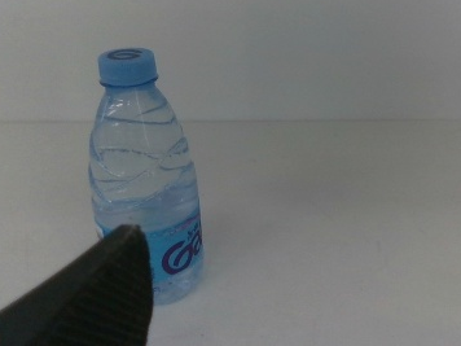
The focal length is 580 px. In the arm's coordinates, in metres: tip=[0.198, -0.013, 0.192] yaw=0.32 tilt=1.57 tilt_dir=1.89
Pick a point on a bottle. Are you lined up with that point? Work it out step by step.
Bottle: at (141, 170)
Going straight down, the gripper lands: below the image
Error right in the image ≈ -0.100 m
Error up in the image ≈ 0.209 m
Image right, in the arm's axes = (cos(yaw), sin(yaw)) = (cos(0.32), sin(0.32)) = (0.949, 0.315)
Image up, in the arm's axes = (-sin(yaw), cos(yaw)) = (-0.315, 0.949)
Move = error right * image right + error up * image up = -0.100 * (0.949, 0.315) + 0.209 * (-0.315, 0.949) = (-0.161, 0.167) m
New position = tip + move = (0.198, -0.013) + (-0.161, 0.167) = (0.037, 0.154) m
Distance to move = sqrt((-0.161)^2 + 0.167^2) = 0.232 m
Lined up (within 0.02 m)? 0.232 >= 0.02, so no
